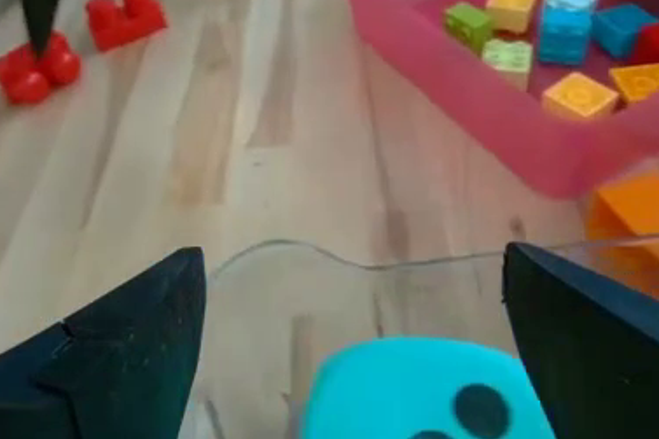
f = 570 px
> how much do we shift the wrist sideways to center the fingers on the teal die at pixel (430, 415)
I need it in cm.
From here, 2.5 cm to the right.
> In the wrist-mounted camera's frame, is an up or a down shift needed to point at the teal die at pixel (430, 415)?
Looks like down.
